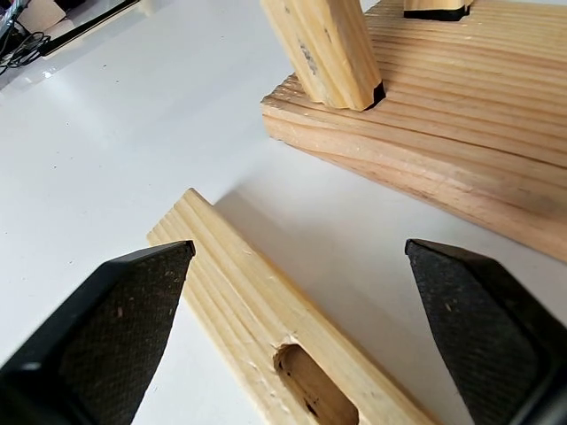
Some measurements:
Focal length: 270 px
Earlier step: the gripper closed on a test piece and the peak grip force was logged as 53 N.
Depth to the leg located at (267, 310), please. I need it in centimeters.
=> roughly 10.0 cm
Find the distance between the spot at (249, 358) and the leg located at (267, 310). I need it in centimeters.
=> roughly 1.7 cm
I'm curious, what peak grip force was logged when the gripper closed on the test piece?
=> The peak grip force logged was 53 N.
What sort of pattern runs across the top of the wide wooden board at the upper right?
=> It has a wood grain of roughly parallel darker and lighter stripes.
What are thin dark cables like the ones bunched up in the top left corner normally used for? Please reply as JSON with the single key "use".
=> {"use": "carrying electrical power or signals"}
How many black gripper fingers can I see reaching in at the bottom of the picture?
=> There are two black gripper fingers.
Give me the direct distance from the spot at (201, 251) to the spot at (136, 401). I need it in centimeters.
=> roughly 6.7 cm
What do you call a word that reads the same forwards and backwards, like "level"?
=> A word like that is called a palindrome.
